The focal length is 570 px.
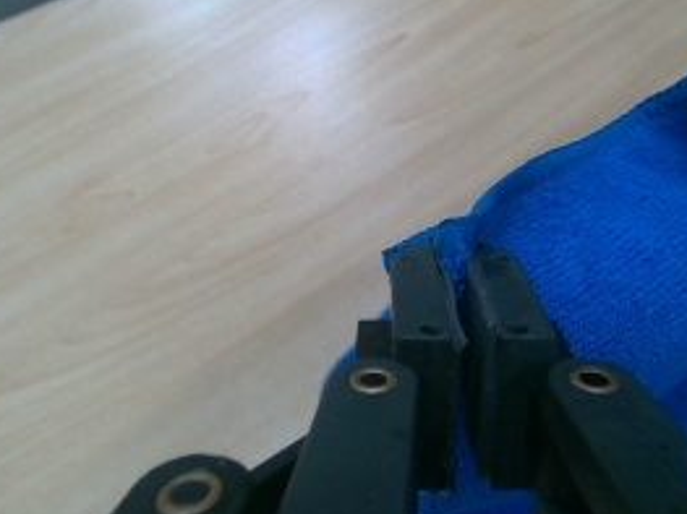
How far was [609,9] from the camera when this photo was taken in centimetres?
31.9

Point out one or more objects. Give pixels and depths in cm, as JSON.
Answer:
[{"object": "cloth", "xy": [646, 246], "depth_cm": 11.5}]

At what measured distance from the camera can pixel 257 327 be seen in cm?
21.4

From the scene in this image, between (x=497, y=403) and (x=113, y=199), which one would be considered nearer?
(x=497, y=403)

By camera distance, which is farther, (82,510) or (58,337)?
(58,337)

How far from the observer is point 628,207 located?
120 mm

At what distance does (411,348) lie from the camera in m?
0.08

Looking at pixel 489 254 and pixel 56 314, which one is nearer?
pixel 489 254

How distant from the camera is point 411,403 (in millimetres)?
67

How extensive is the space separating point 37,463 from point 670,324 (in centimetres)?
19.3

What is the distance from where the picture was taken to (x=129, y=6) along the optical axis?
36.0 cm

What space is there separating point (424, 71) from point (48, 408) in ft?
0.75

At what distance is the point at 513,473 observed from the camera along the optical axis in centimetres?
7.7

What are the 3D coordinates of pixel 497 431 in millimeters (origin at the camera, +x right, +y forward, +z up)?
(21, 76, -24)

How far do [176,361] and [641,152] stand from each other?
166mm

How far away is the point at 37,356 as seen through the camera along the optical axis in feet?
0.71

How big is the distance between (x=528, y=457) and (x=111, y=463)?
0.514 feet

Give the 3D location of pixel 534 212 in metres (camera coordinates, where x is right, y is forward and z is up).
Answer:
(0.040, 0.117, 0.009)
